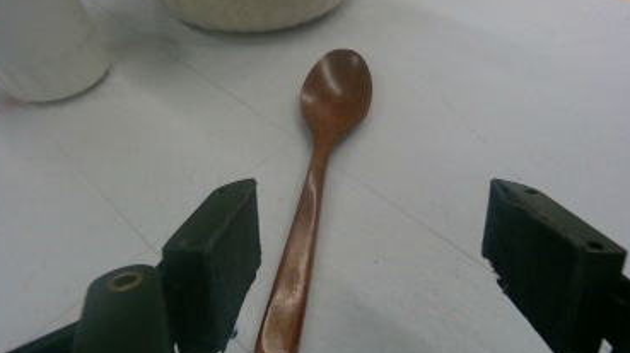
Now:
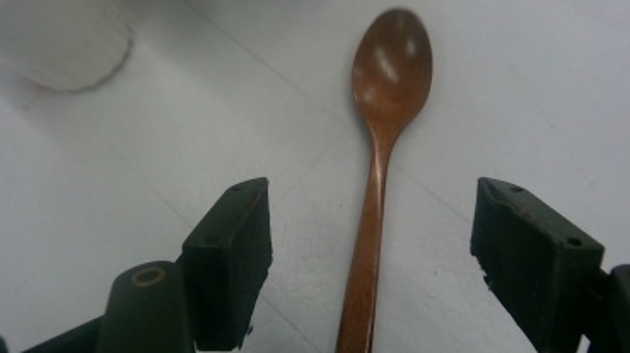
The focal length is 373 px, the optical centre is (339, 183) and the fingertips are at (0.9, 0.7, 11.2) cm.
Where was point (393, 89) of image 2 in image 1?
[337, 107]
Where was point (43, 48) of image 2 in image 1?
[21, 47]
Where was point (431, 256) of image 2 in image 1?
[371, 246]
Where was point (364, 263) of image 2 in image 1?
[295, 250]
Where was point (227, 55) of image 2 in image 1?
[193, 85]
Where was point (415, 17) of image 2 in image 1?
[357, 55]
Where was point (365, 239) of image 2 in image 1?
[298, 229]
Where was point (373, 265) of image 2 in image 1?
[306, 252]
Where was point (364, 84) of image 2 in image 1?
[311, 102]
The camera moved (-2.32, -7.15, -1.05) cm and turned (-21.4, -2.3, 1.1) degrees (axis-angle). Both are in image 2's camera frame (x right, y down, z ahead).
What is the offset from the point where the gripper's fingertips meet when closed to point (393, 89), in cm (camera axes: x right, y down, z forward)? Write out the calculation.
Same point in image 1: (337, 107)
Lens distortion: small
Without the rotation = (337, 107) rotated by (21.4, 2.3, -1.1) degrees = (350, -59)
Disparity in y = -59 - 89 = -148 px
Pixels from centre = -59 - 183 = -242 px
Depth = (focal length * move down - pixels from centre * move ahead) / disparity = (373 * (-7.15) - (-242) * (-1.05)) / (-148) = (-2666.95 - 254.1) / (-148) = -2921.05 / (-148) = 19.7 cm
Right of the camera = (x - centre x) * depth / focal length = (393 - 339) * 19.7 / 373 = 2.9 cm
Down from the camera = (y - centre y) * depth / focal length = (89 - 183) * 19.7 / 373 = -5.0 cm
Offset = (right, down, depth) - fingertips = (2.9, -5.0, 19.7) - (0.9, 0.7, 11.2) = (2.0, -5.7, 8.5) cm
Between the fingers? no
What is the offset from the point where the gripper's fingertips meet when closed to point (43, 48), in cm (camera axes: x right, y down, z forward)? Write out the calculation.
Same point in image 1: (21, 47)
Lens distortion: small
Without the rotation = (21, 47) rotated by (21.4, 2.3, -1.1) degrees = (-30, -128)
Disparity in y = -128 - 48 = -176 px
Pixels from centre = -128 - 183 = -311 px
Depth = (focal length * move down - pixels from centre * move ahead) / disparity = (373 * (-7.15) - (-311) * (-1.05)) / (-176) = (-2666.95 - 326.55) / (-176) = -2993.5 / (-176) = 17.0 cm
Right of the camera = (x - centre x) * depth / focal length = (43 - 339) * 17.0 / 373 = -13.5 cm
Down from the camera = (y - centre y) * depth / focal length = (48 - 183) * 17.0 / 373 = -6.2 cm
Offset = (right, down, depth) - fingertips = (-13.5, -6.2, 17.0) - (0.9, 0.7, 11.2) = (-14.4, -6.9, 5.8) cm
Between the fingers? no
